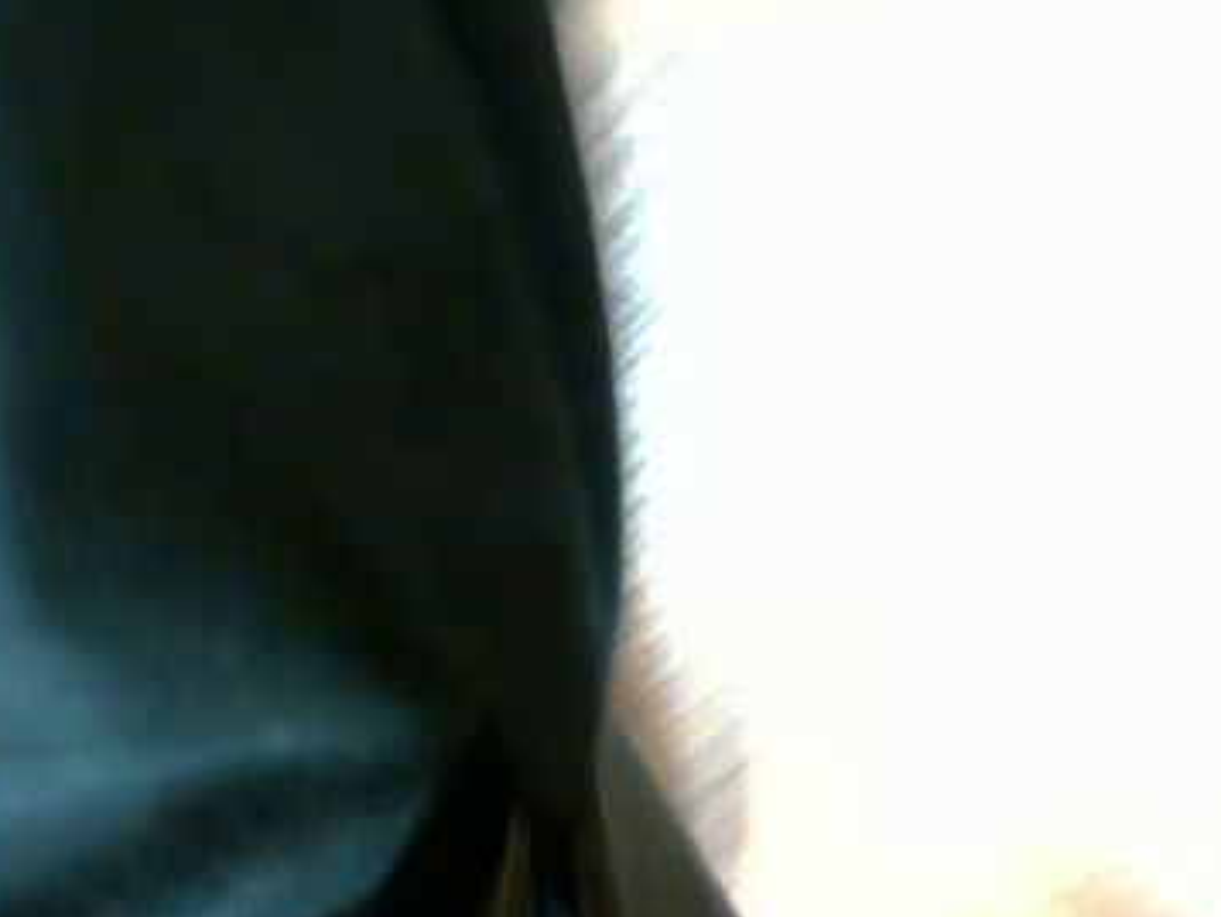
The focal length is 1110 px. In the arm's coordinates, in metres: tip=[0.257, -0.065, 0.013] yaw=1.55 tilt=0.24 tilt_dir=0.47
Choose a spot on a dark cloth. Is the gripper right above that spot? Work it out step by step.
Dark cloth: pixel (46, 429)
Going straight down, the gripper lands at: (523, 587)
Gap right in the picture ≈ -0.042 m
Gap up in the picture ≈ 0.021 m
Picture right, in the arm's axes = (cos(yaw), sin(yaw)) = (cos(1.55), sin(1.55)) = (0.021, 1.000)
Picture up, in the arm's axes = (-sin(yaw), cos(yaw)) = (-1.000, 0.021)
Move = gap right × picture right + gap up × picture up = -0.042 × (0.021, 1.000) + 0.021 × (-1.000, 0.021) = (-0.022, -0.042) m
New position = tip + move = (0.257, -0.065) + (-0.022, -0.042) = (0.235, -0.107) m
Distance to move = √((-0.022)² + (-0.042)²) = 0.047 m
Lined up (within 0.02 m)? 0.047 ≥ 0.02, so no
